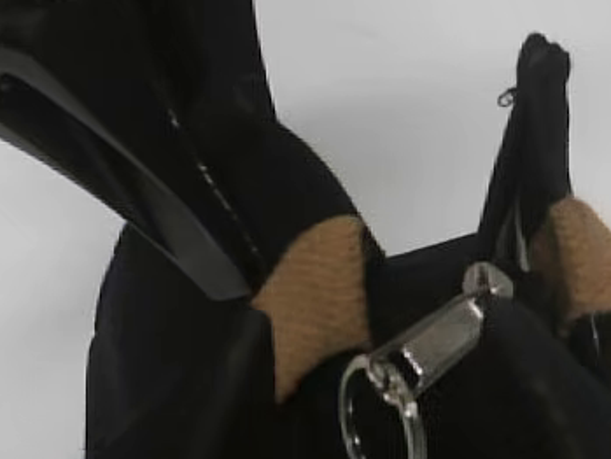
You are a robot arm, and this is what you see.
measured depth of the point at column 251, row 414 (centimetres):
10.0
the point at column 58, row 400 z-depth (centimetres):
33.1
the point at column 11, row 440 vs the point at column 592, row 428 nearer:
point at column 592, row 428
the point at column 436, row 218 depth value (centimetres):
34.5
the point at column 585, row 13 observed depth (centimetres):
37.2
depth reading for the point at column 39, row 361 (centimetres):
33.7
